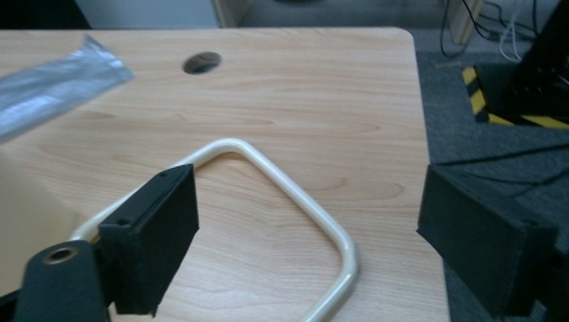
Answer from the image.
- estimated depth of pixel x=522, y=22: 135.0 centimetres
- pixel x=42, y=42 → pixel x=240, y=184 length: 45.1 centimetres
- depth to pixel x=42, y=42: 45.1 centimetres
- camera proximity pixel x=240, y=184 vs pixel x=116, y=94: pixel x=240, y=184
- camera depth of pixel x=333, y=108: 28.2 centimetres
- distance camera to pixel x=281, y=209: 21.8 centimetres
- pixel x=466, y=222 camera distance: 7.6 centimetres
